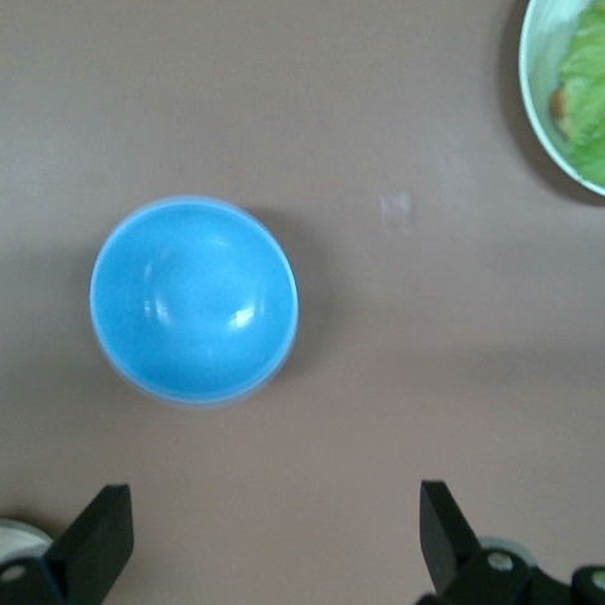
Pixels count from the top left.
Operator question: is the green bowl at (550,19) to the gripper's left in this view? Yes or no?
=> No
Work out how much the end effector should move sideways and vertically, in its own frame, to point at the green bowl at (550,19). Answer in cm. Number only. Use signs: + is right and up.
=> 16.7, 23.6
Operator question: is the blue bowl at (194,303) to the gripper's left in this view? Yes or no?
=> Yes
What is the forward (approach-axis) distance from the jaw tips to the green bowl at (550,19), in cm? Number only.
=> 17.3
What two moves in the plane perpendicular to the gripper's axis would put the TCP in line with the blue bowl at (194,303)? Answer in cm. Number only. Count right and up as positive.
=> -7.5, 4.8
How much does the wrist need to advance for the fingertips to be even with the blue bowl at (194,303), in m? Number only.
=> 0.206
